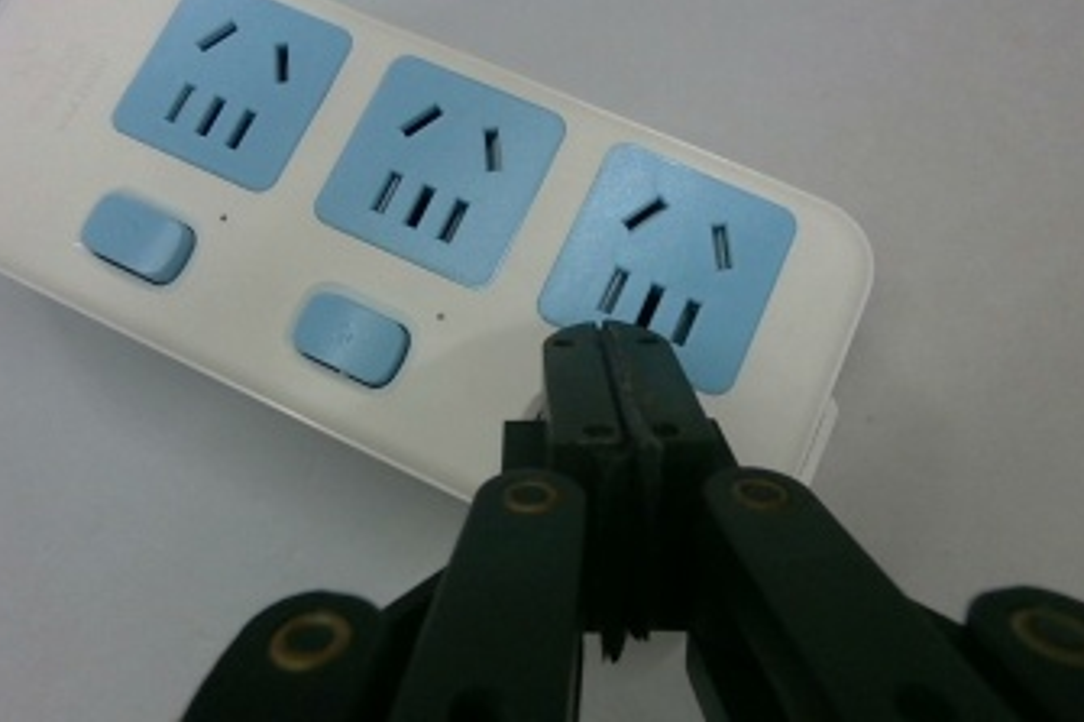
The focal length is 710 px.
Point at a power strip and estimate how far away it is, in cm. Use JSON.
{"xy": [309, 195], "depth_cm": 12.1}
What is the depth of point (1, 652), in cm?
13.7
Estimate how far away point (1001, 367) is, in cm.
14.3
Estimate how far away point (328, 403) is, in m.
0.114
